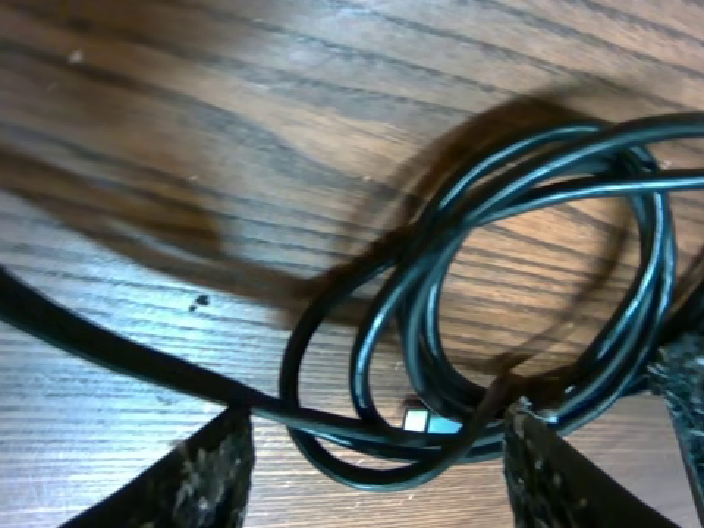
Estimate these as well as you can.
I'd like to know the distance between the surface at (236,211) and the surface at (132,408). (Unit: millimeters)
Close to 61 millimeters.
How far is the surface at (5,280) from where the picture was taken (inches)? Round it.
4 inches from the camera.
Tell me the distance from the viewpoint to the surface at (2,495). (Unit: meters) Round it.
The depth is 0.13 meters.
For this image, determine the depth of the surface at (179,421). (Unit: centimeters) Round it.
13 centimeters, roughly.
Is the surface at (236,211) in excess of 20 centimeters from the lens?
no
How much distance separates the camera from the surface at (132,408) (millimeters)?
122 millimeters, roughly.
